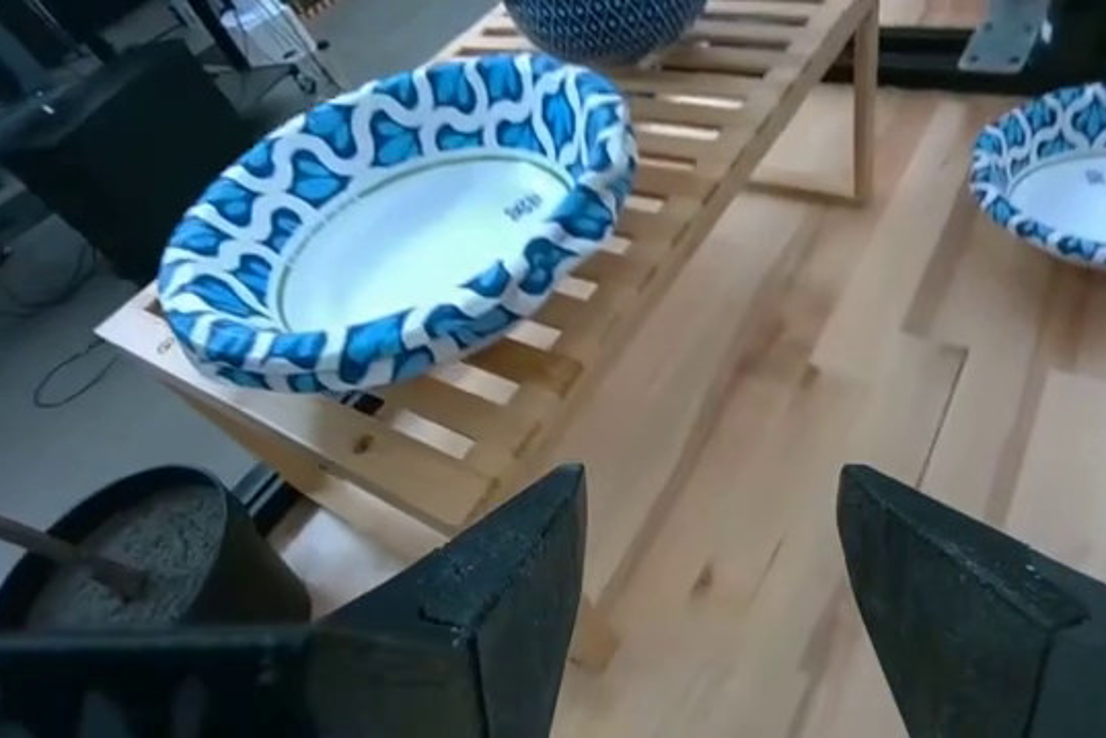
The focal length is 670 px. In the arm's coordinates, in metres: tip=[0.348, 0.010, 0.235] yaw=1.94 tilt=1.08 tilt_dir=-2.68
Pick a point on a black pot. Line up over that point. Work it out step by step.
Black pot: at (251, 593)
Where the gripper would land: below the image
Gap right in the image ≈ -0.253 m
Gap up in the image ≈ 0.084 m
Image right, in the arm's axes = (cos(yaw), sin(yaw)) = (cos(1.94), sin(1.94)) = (-0.361, 0.933)
Image up, in the arm's axes = (-sin(yaw), cos(yaw)) = (-0.933, -0.361)
Move = gap right × image right + gap up × image up = -0.253 × (-0.361, 0.933) + 0.084 × (-0.933, -0.361) = (0.013, -0.266) m
Goal = tip + move = (0.348, 0.010) + (0.013, -0.266) = (0.361, -0.256) m
Length of the move = √(0.013² + (-0.266)²) = 0.266 m
Lined up before moving (within 0.02 m)? 0.266 ≥ 0.02, so no
